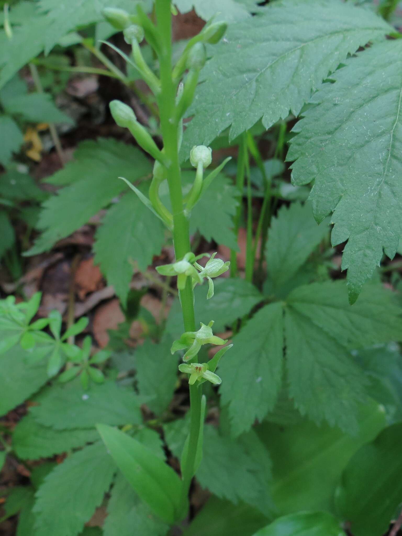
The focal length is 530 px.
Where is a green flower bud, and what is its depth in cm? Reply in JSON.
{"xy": [135, 129], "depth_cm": 16.0}
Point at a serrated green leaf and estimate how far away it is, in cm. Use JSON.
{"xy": [253, 368], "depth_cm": 24.4}
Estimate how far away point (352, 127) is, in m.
0.198
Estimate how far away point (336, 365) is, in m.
0.245
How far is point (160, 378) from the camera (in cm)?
28.0
